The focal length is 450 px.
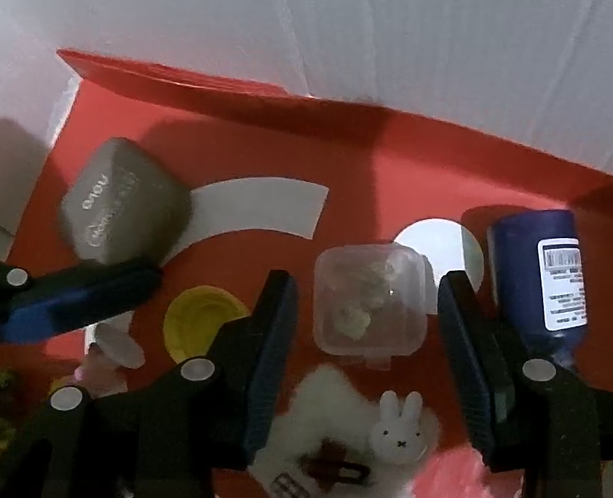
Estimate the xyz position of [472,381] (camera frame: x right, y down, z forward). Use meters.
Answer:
(0.031, 0.027, 0.081)

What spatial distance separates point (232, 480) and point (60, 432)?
107 mm

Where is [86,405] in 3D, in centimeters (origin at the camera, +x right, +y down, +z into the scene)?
(-4.1, 3.0, 7.3)

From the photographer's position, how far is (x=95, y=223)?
0.449 feet

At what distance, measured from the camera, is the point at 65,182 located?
19.7 centimetres

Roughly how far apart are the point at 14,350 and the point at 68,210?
10.0cm

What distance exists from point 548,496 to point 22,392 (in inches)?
8.64

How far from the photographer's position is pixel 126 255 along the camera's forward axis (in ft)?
0.48

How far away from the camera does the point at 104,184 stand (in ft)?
0.47

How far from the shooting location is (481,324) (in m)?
0.09

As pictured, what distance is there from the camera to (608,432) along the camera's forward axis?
0.199ft

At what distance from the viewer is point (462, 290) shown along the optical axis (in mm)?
102

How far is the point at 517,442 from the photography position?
65 mm

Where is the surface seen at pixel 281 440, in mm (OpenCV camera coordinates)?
(-10, 68, 150)

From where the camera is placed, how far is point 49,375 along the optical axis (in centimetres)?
17.9
